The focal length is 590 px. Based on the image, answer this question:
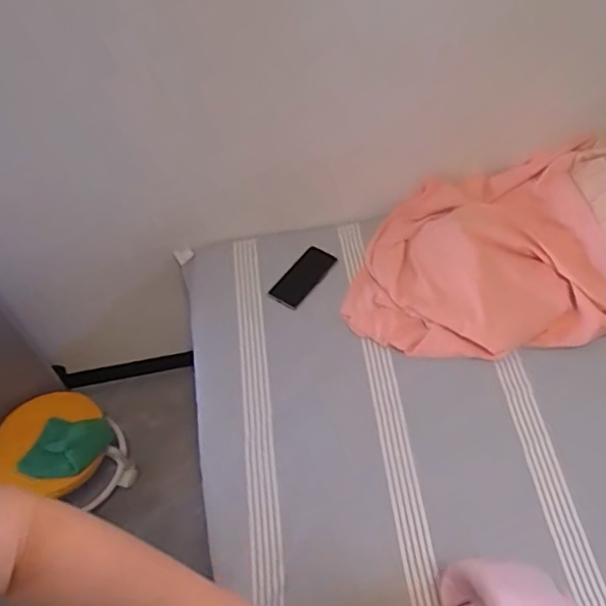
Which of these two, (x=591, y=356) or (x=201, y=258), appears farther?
(x=201, y=258)

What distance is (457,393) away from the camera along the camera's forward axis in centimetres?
107.4

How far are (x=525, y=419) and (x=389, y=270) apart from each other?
39.7cm

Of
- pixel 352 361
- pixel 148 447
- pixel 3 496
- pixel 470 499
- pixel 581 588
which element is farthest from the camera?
pixel 148 447

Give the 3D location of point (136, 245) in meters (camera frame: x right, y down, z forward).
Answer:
(-0.348, -0.120, 1.221)

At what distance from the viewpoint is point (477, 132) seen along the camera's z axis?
1112 mm

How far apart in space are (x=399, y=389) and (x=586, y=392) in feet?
1.11

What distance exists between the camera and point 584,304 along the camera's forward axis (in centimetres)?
108.7

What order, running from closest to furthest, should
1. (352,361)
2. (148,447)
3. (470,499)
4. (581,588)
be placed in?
(581,588), (470,499), (352,361), (148,447)

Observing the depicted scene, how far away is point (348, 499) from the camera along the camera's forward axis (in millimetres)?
1010

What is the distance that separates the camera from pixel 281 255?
1246mm

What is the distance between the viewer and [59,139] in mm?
882

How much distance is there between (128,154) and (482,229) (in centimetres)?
68.6

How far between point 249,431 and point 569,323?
0.63 meters

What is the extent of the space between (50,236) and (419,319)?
73.6 centimetres

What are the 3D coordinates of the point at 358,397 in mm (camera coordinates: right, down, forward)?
(106, 179, 1113)

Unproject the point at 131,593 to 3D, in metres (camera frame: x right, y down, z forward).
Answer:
(-0.115, 0.194, 0.391)

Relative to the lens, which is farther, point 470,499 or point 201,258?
point 201,258

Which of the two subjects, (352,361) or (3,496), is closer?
(3,496)

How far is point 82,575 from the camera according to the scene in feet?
1.27

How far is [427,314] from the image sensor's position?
1.12 meters

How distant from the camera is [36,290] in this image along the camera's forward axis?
50.48 inches

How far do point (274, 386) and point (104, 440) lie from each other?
438 mm
